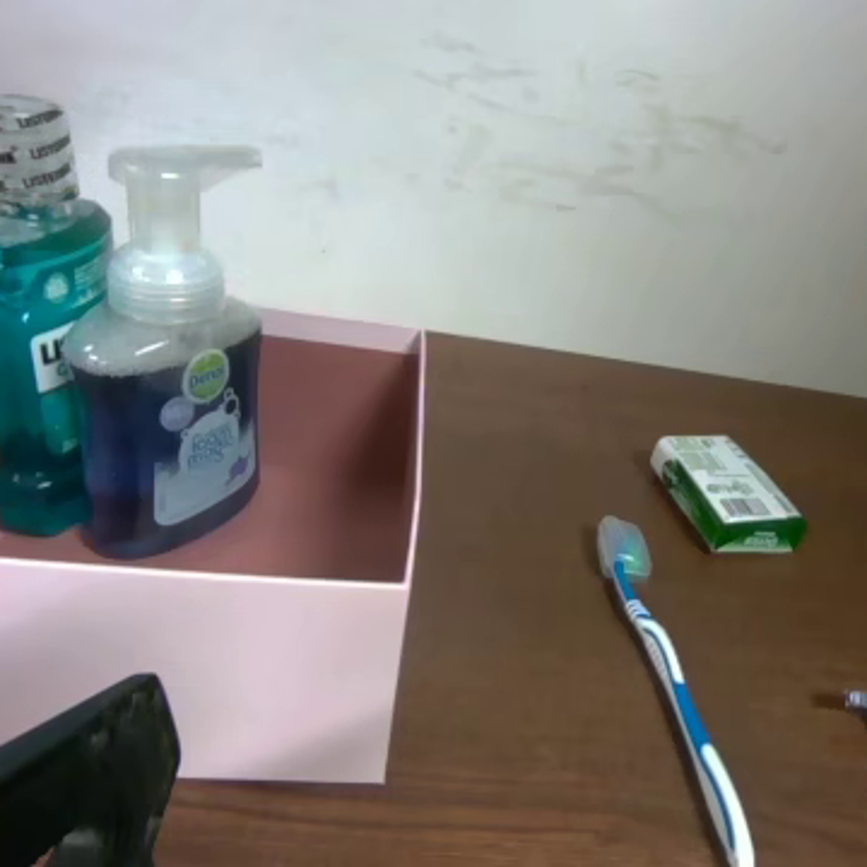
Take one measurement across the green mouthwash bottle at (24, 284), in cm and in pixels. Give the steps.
Actual span ≈ 17.6 cm
Opposite edges: (5, 529), (40, 99)
Span in pixels = √((40 - 5)² + (529 - 99)²) = 431 px
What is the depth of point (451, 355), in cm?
58.6
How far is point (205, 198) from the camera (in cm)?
56.6
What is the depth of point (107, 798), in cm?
8.2
